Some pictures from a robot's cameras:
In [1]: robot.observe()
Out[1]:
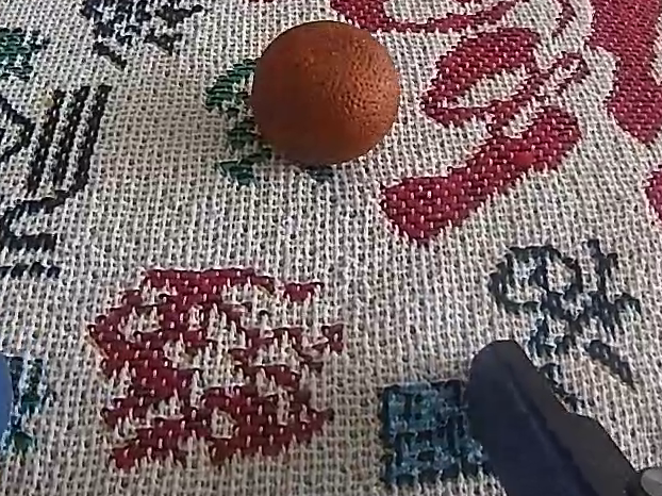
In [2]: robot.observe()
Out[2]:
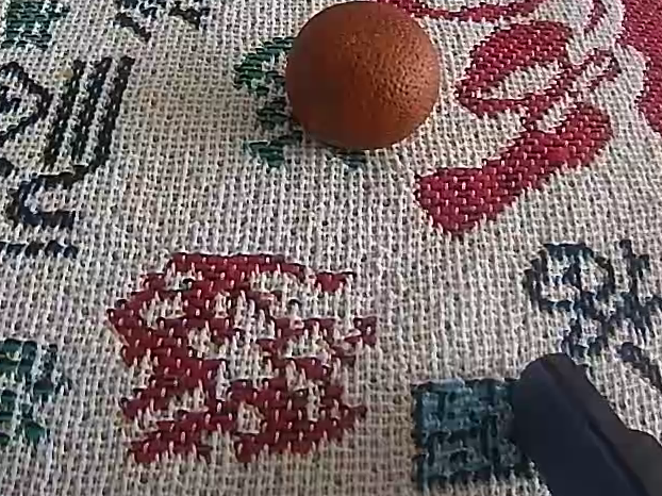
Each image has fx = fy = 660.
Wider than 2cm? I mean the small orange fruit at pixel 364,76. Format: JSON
{"result": true}
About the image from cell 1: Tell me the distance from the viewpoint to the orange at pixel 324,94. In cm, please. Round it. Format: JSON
{"result_cm": 13}
